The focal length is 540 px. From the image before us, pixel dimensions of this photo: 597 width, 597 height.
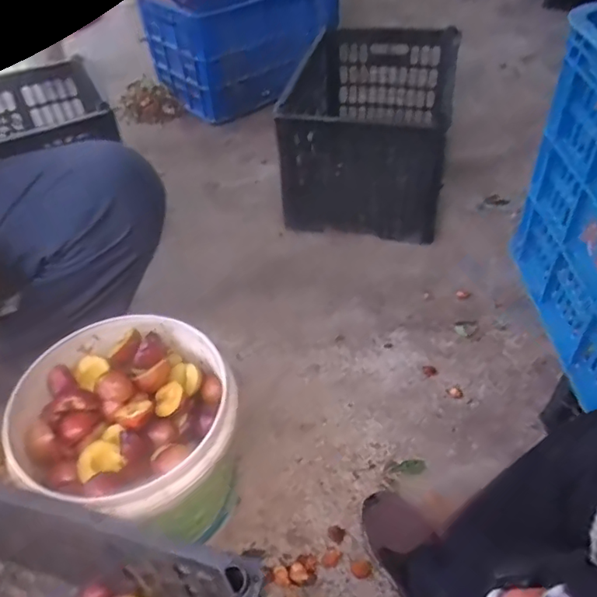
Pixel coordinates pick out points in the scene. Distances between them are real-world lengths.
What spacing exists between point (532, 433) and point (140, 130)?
136.1 centimetres

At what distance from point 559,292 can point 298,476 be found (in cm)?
48.1

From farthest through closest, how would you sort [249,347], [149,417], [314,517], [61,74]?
[61,74], [249,347], [314,517], [149,417]

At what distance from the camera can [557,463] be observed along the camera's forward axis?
444mm

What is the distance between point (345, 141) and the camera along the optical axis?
42.46 inches

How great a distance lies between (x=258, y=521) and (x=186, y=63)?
1.262 meters

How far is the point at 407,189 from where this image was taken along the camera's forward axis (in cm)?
108.3

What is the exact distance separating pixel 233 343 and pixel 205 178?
0.578 m

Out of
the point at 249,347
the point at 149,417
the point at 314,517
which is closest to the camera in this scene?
the point at 149,417

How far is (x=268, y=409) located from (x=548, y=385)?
1.670 ft

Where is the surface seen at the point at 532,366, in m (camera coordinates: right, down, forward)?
(0.440, 0.128, 1.023)

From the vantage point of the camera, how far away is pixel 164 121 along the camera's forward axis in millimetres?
1639

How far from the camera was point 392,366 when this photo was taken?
39.39 inches

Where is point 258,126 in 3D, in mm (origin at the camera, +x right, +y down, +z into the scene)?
(-109, -470, 1489)

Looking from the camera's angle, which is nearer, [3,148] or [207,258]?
[207,258]

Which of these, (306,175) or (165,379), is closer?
(165,379)

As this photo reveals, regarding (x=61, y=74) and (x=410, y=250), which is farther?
(x=61, y=74)

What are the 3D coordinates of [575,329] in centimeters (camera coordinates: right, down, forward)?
(31.7, 3.6, 62.4)

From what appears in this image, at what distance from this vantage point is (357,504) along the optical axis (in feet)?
2.695

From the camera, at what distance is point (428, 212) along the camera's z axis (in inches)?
47.81

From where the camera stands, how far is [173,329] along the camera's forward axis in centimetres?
73.9

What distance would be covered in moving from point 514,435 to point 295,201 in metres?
0.655

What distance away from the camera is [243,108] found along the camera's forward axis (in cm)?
158.5
